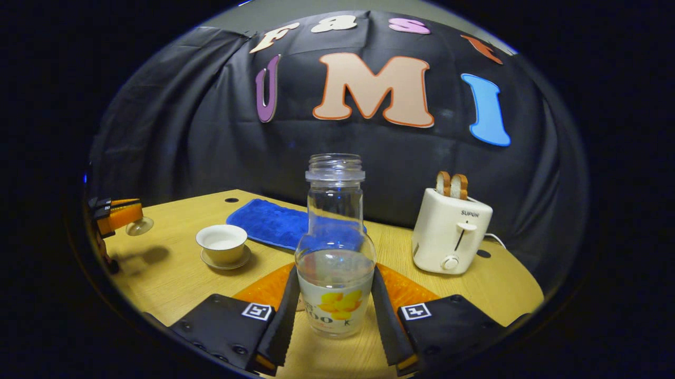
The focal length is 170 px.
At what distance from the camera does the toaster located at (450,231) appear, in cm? 23.5 centimeters
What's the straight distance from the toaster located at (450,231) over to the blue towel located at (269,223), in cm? 38.4 centimeters
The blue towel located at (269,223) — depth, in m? 0.372 meters
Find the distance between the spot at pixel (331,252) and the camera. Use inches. 3.9 inches
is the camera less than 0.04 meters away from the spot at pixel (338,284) no
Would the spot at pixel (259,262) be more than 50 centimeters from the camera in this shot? no
